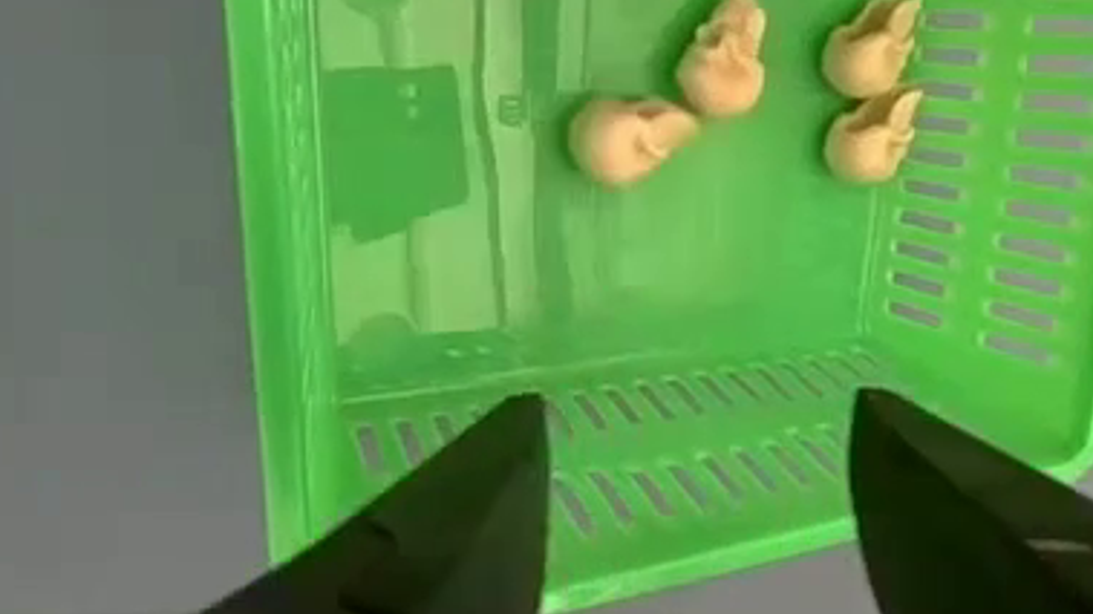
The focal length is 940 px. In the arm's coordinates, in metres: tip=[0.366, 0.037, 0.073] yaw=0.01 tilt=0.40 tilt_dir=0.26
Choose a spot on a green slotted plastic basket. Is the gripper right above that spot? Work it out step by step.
Green slotted plastic basket: at (284, 237)
Spot straight below the gripper: (507, 298)
Error right in the image ≈ -0.043 m
Error up in the image ≈ 0.025 m
Image right, in the arm's axes = (cos(yaw), sin(yaw)) = (cos(0.01), sin(0.01)) = (1.000, 0.010)
Image up, in the arm's axes = (-sin(yaw), cos(yaw)) = (-0.010, 1.000)
Move = error right · image right + error up · image up = -0.043 · (1.000, 0.010) + 0.025 · (-0.010, 1.000) = (-0.043, 0.025) m
New position = tip + move = (0.366, 0.037) + (-0.043, 0.025) = (0.323, 0.062) m
Distance to move = √((-0.043)² + 0.025²) = 0.050 m
Lined up (within 0.02 m)? 0.050 ≥ 0.02, so no
